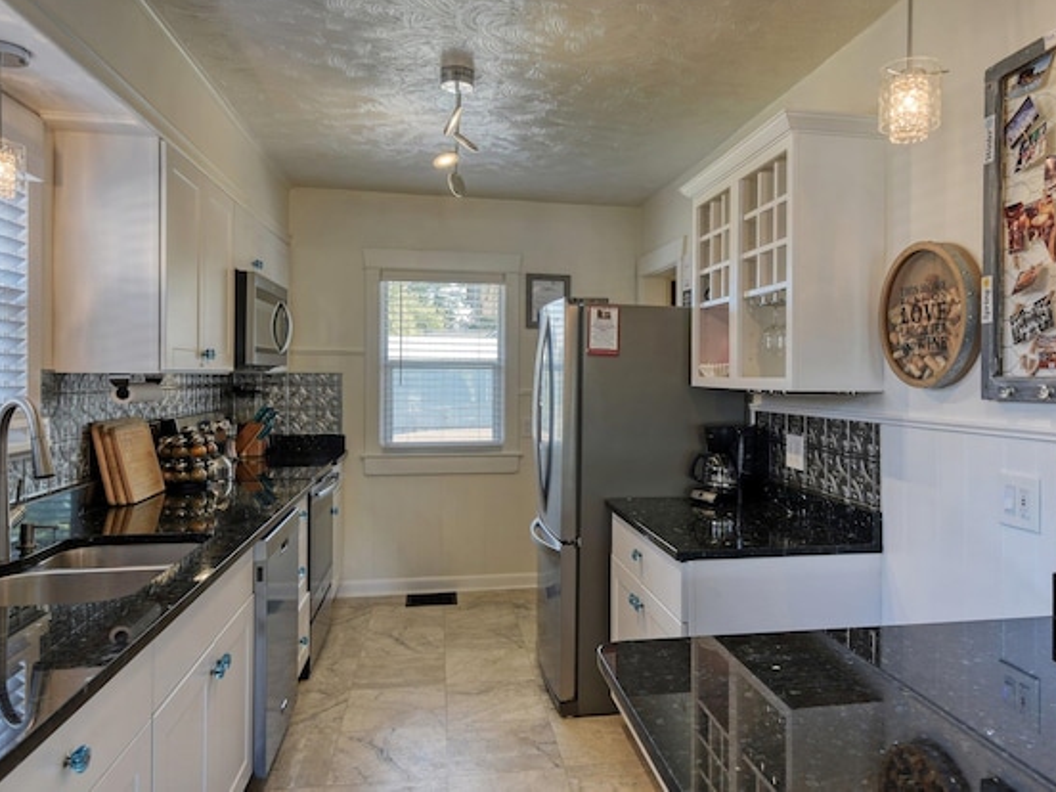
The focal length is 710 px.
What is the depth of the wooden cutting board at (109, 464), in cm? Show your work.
Endpoints: (99, 422), (116, 506)
Actual size ≈ 28.7 cm
Size in pixels = √((116 - 99)² + (506 - 422)²) = 86 px
Distance = focal length × actual size / size in pixels = 710 × 28.7 / 86 = 236.9 cm
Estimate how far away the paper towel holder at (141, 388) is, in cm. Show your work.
Endpoints: (111, 390), (174, 386)
Actual size ≈ 22.6 cm
Size in pixels = √((174 - 111)² + (390 - 386)²) = 63 px
Distance = focal length × actual size / size in pixels = 710 × 22.6 / 63 = 254.7 cm
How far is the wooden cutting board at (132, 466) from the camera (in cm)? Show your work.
Endpoints: (125, 419), (144, 500)
Actual size ≈ 29.2 cm
Size in pixels = √((144 - 125)² + (500 - 419)²) = 83 px
Distance = focal length × actual size / size in pixels = 710 × 29.2 / 83 = 249.8 cm
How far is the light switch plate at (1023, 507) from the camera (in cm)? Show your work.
Endpoints: (1020, 474), (1020, 530)
Actual size ≈ 12.8 cm
Size in pixels = 530 - 474 = 56 px
Distance = focal length × actual size / size in pixels = 710 × 12.8 / 56 = 162.3 cm
